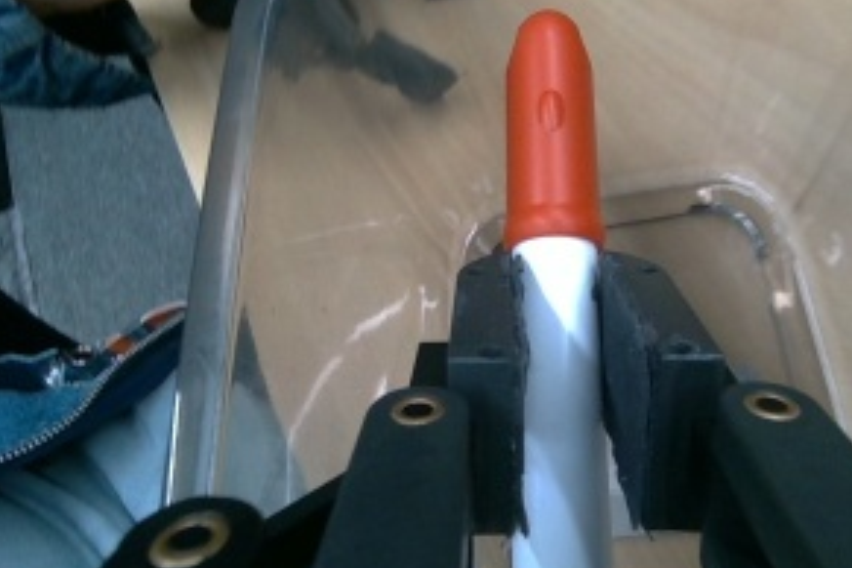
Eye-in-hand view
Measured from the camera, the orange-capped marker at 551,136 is 11.4 centimetres away.
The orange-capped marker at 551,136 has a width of 1.6 centimetres.
